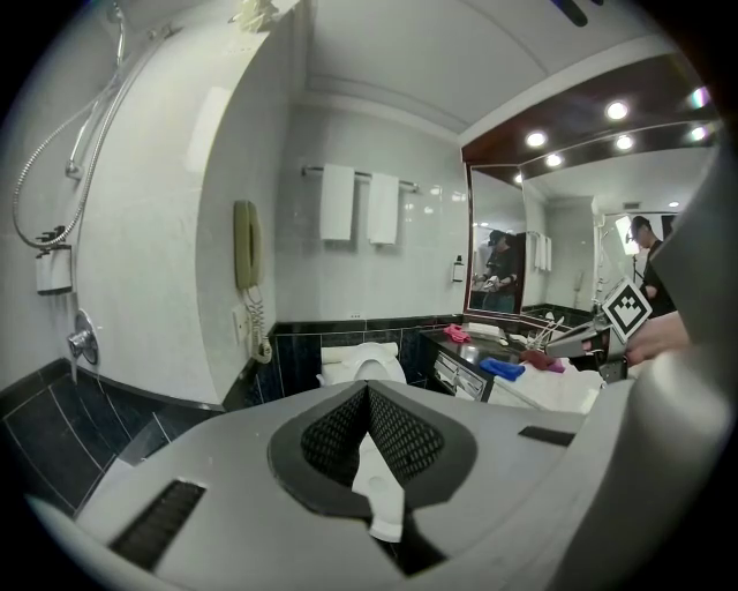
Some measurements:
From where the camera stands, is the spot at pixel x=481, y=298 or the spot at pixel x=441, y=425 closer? The spot at pixel x=441, y=425
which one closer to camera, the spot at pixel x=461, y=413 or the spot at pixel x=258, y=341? The spot at pixel x=461, y=413
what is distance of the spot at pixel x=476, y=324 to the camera Approx. 988 mm
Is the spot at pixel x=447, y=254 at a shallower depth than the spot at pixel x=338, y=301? No
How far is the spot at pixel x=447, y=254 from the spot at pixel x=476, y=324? Approx. 481 mm
